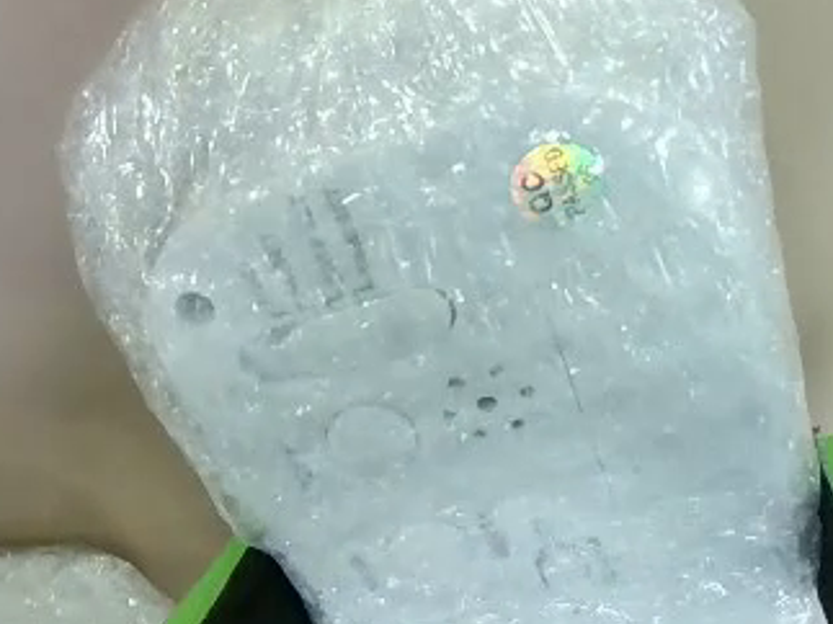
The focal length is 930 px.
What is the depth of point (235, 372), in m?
0.099
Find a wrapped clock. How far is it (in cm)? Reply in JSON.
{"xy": [450, 336], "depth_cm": 9.9}
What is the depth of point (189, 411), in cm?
10.2
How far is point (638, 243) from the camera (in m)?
0.096
